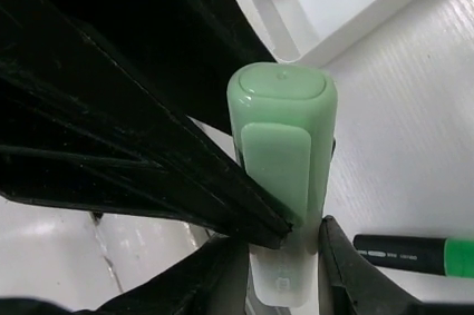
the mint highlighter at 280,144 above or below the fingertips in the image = above
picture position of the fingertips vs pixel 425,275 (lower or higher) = higher
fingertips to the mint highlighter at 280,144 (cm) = 6
